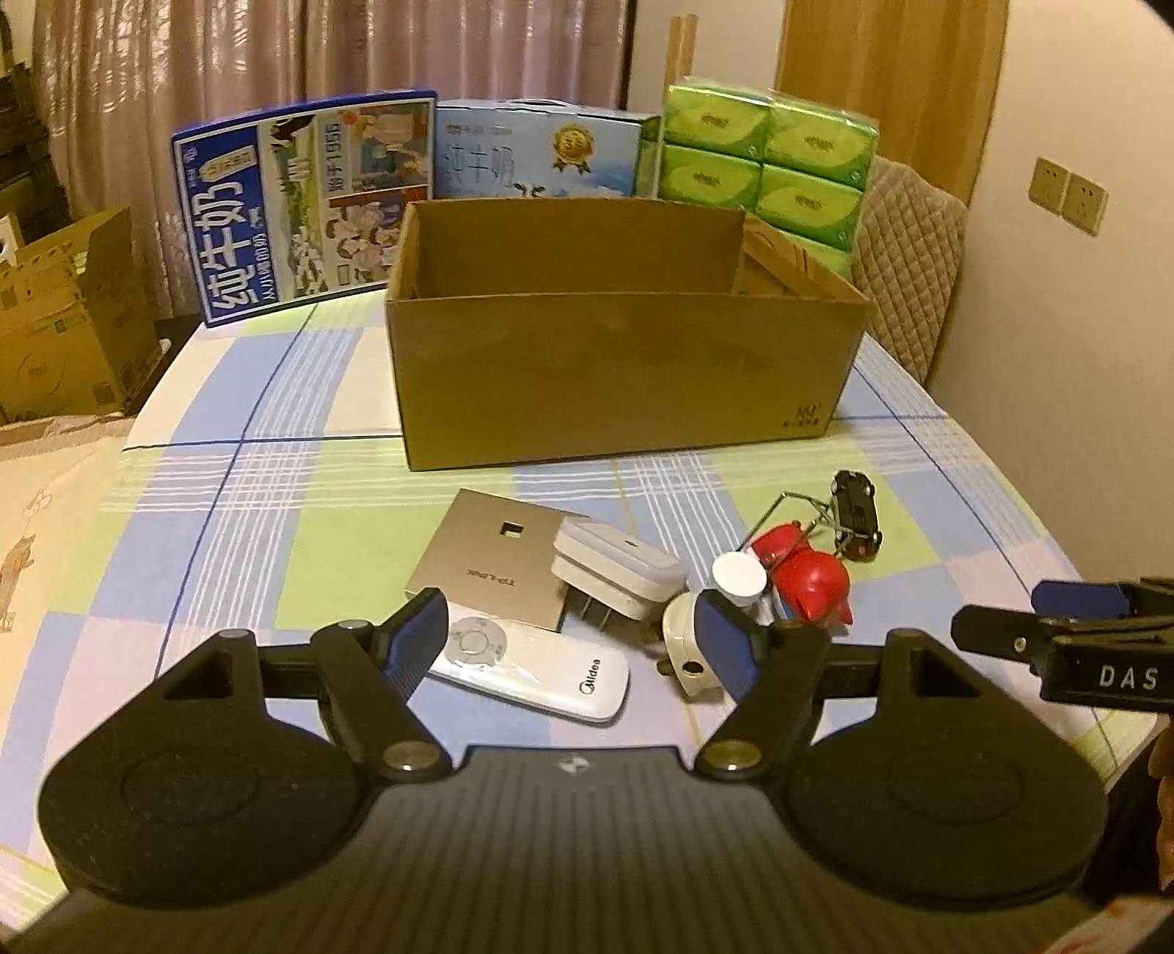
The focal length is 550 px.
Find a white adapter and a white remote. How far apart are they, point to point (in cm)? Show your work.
White adapter: pixel (633, 577), depth ≈ 25.0 cm
White remote: pixel (523, 664), depth ≈ 25.1 cm
Offset in the image plane ≈ 6.8 cm
Depth offset = 25.1 − 25.0 = 0.1 cm
Distance = √(offset in the image plane² + depth offset²) = √(6.8² + 0.1²) = 6.8 cm
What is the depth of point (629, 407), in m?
0.36
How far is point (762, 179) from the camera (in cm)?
57.7
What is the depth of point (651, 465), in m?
0.39
